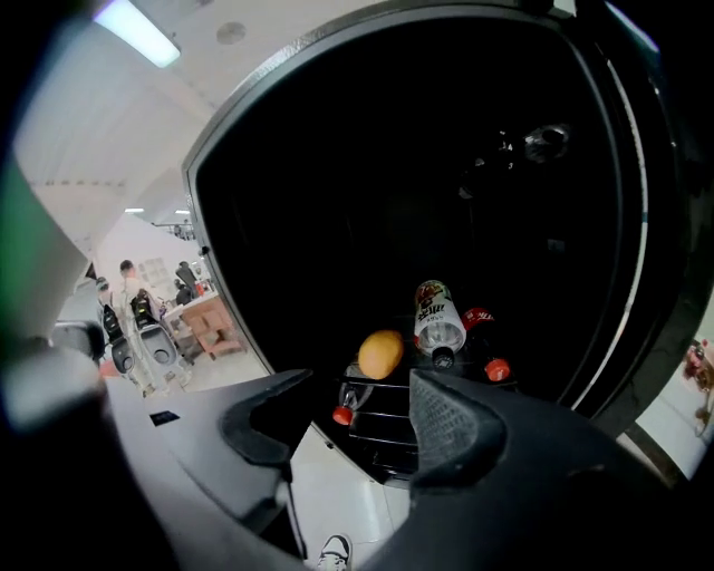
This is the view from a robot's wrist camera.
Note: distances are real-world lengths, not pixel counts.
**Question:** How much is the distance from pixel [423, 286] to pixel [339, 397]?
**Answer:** 0.307 m

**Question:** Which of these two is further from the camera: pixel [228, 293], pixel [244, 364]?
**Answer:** pixel [244, 364]

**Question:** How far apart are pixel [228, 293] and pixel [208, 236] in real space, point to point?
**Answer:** 0.071 m

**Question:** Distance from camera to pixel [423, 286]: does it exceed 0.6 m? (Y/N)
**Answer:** N

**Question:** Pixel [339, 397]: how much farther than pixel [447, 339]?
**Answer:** 0.091 m

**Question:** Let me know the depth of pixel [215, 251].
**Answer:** 0.158 m

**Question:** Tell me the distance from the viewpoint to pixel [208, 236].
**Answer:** 0.150 m

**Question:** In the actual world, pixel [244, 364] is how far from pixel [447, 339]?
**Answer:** 2.271 m

